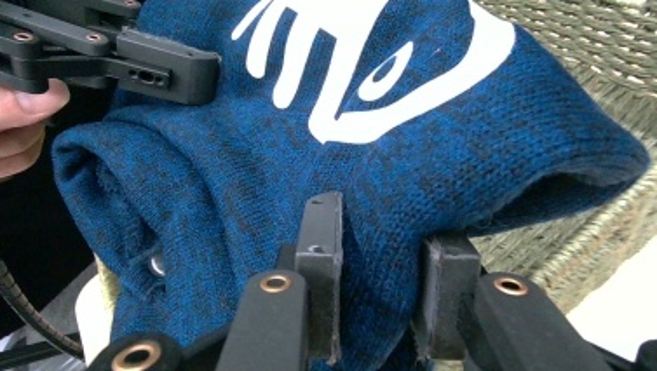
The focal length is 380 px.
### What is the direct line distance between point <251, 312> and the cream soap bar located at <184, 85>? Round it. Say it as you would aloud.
Can't see any cream soap bar

